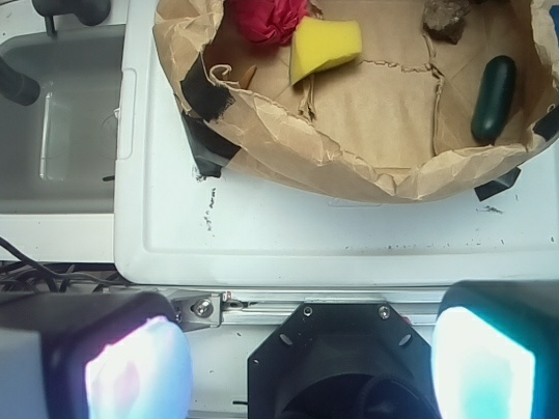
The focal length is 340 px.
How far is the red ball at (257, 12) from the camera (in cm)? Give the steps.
True span: about 6.3 cm
Edge pixels: (229, 12), (308, 12)
Span in the image = 308 - 229 = 79 px
Depth = focal length * true span / span in the image = 340 * 6.3 / 79 = 27.1 cm
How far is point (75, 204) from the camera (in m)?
0.305
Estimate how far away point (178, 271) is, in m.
0.285
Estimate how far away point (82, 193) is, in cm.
31.2
